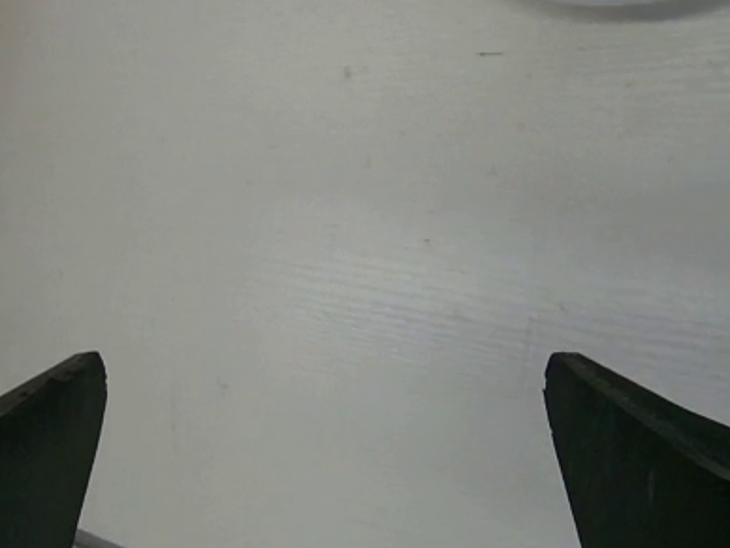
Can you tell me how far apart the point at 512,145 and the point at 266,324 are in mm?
143

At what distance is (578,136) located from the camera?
263 mm

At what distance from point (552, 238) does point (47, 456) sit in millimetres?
201

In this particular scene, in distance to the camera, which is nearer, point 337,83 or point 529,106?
point 529,106

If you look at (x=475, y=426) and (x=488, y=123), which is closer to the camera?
(x=488, y=123)

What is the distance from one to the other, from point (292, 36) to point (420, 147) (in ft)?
0.25

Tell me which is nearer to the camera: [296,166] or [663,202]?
[663,202]

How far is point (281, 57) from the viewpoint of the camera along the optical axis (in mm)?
319

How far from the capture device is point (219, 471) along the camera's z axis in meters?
0.38

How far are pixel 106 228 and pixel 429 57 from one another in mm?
204

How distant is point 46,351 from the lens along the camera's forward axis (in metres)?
0.43

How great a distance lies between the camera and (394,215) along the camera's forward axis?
1.000 ft

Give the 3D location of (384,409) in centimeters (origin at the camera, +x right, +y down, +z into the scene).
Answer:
(0.8, 5.8, 32.3)

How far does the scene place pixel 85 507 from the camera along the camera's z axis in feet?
1.45

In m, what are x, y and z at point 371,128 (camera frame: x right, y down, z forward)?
(0.003, -0.060, 0.303)

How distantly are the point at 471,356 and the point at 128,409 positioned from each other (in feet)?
0.68

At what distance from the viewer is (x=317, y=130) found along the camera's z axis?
0.32 metres

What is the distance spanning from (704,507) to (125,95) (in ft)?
1.13

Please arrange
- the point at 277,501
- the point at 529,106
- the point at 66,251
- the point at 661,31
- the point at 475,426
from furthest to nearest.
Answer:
1. the point at 66,251
2. the point at 277,501
3. the point at 475,426
4. the point at 529,106
5. the point at 661,31

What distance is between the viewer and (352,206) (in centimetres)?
31.4

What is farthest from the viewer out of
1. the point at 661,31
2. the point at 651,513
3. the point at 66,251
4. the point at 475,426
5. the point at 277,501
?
the point at 66,251

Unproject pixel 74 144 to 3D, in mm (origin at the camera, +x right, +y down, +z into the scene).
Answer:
(-158, -71, 394)

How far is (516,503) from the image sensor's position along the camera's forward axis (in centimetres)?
29.9
